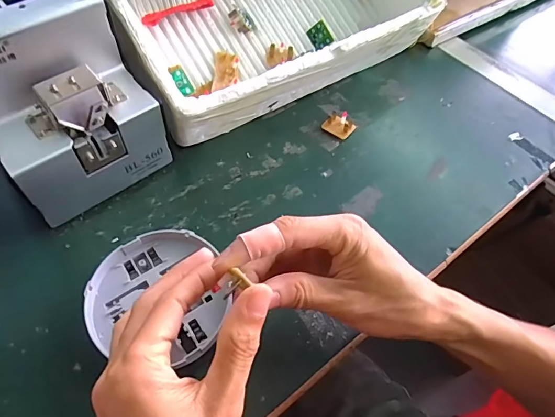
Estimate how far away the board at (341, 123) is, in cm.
44.1
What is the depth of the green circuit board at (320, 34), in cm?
47.1
